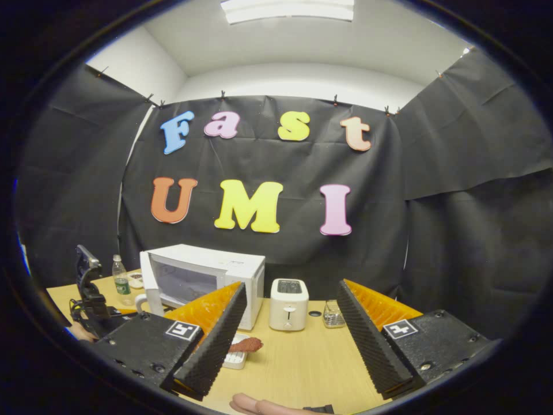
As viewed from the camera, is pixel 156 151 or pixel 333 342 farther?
pixel 156 151

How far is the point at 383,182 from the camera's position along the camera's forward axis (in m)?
0.94

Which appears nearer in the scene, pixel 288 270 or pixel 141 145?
pixel 288 270

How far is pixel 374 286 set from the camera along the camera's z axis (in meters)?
0.84

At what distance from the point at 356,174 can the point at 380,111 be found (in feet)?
2.26

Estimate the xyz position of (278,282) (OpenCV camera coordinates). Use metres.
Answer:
(0.006, 0.329, 0.667)

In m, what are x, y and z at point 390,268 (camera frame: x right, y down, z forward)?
(0.637, 0.384, 0.840)

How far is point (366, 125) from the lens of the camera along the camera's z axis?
1.02 m

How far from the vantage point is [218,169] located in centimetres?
104.0

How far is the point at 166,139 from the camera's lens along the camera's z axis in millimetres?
1064

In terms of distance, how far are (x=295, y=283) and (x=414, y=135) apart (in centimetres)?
113.1

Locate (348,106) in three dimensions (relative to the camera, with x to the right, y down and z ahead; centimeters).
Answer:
(50.9, -82.6, 107.5)

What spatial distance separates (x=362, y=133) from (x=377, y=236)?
2.413ft

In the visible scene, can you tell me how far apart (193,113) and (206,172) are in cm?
57.4

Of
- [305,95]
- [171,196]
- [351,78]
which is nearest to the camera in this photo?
[171,196]

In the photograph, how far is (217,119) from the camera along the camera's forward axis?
42.71 inches

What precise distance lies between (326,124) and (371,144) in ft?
1.04

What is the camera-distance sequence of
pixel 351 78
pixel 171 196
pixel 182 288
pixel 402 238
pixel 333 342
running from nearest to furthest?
pixel 333 342 < pixel 182 288 < pixel 402 238 < pixel 171 196 < pixel 351 78

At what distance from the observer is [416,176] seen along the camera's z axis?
798 millimetres

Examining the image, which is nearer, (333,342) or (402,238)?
(333,342)

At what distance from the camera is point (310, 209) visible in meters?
0.96

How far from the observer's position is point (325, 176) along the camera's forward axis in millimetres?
991

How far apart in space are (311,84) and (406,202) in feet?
5.12
